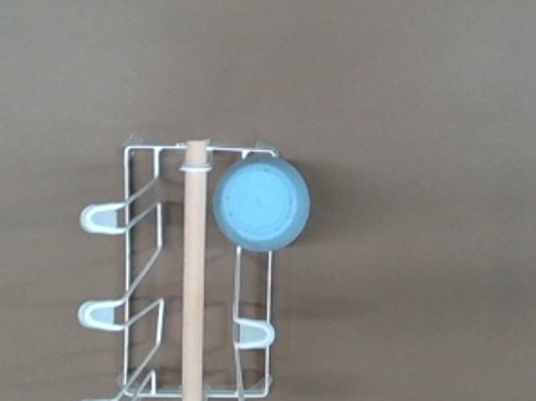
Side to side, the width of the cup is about 7 centimetres.
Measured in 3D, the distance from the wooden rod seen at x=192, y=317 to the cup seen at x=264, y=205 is 9 centimetres.
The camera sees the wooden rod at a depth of 46 centimetres.
